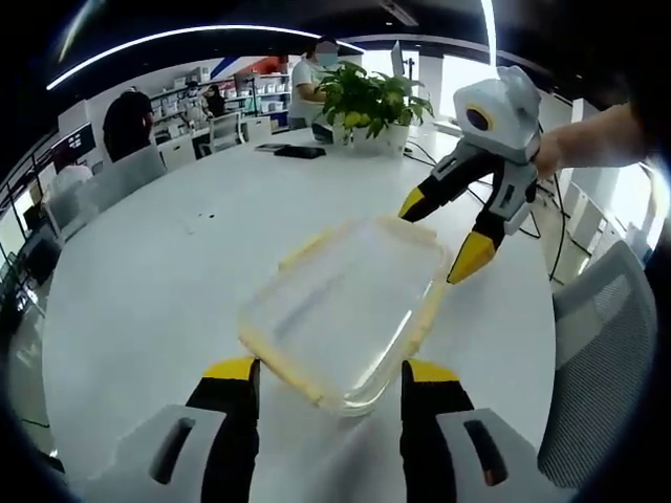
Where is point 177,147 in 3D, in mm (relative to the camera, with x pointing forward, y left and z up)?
(1956, 1880, 1364)

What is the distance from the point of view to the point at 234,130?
2.461m

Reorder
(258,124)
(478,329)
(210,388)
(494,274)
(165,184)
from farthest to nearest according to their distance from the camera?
(258,124) > (165,184) > (494,274) > (478,329) > (210,388)

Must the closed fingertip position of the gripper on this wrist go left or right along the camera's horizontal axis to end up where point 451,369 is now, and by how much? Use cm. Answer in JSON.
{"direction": "right", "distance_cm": 11.2}

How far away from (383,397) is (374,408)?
12mm

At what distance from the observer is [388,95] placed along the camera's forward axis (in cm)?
51.1

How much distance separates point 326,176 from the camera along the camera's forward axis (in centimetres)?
49.5

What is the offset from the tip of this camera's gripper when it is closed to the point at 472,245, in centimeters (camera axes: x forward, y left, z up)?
(2.3, -11.1, 6.1)

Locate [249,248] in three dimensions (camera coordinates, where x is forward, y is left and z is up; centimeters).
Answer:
(29.3, 11.5, 1.4)

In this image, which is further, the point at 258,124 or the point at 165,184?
the point at 258,124

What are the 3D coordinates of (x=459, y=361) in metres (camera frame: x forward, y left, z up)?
(0.170, -0.121, -0.097)

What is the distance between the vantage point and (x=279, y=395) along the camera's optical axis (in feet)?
0.499

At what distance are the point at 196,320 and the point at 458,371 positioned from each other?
27.1 cm

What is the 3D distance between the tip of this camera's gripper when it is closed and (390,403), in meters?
0.085

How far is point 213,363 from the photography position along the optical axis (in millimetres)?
169

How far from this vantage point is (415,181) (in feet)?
1.619

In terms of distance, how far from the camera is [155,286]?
0.234 meters

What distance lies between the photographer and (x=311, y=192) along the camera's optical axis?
0.428m

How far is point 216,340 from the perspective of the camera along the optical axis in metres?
0.188

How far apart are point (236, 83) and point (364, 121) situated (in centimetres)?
431.1

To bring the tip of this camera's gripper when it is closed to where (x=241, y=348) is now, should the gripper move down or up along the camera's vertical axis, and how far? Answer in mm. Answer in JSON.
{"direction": "down", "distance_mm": 33}

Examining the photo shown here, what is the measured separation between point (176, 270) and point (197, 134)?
9.512 feet

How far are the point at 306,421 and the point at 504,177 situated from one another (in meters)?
0.255

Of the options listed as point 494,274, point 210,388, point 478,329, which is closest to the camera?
point 210,388

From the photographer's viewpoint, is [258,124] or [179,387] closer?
[179,387]

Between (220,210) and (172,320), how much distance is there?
0.251 metres
